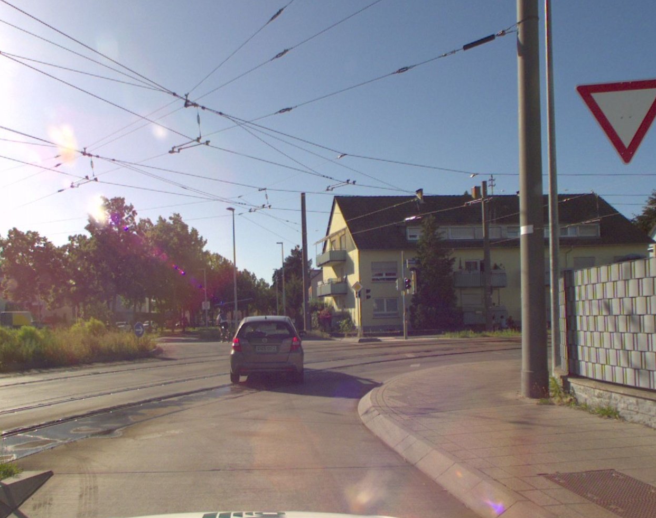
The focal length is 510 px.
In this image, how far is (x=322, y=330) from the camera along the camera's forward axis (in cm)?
3957

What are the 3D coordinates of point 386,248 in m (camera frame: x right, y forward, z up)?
(4.07, 41.28, 0.67)

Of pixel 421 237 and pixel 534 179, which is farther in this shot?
pixel 421 237

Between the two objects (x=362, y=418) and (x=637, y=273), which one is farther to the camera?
(x=362, y=418)

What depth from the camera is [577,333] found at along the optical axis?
25.2 feet

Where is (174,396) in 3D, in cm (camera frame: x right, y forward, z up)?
(-301, 937, -261)

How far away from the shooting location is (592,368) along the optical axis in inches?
285

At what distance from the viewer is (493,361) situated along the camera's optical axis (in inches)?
569

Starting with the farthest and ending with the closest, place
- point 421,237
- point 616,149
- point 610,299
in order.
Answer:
1. point 421,237
2. point 610,299
3. point 616,149

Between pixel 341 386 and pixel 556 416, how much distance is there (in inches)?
196

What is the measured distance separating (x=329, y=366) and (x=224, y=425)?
7876 millimetres

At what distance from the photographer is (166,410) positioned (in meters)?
7.99

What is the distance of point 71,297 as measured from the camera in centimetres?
5989

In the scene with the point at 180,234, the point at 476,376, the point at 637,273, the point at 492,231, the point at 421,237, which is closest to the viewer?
the point at 637,273

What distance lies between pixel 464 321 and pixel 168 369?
90.7 feet

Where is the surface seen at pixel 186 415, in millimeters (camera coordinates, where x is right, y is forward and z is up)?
(-2254, 7629, -2430)

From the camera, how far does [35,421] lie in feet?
22.7

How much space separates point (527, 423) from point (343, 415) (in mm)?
2560

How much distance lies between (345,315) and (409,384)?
33.5 m

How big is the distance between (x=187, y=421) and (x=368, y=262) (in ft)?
113

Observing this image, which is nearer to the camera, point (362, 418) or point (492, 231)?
point (362, 418)

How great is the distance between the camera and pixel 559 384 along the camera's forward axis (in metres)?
7.67

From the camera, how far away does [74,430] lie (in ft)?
21.1
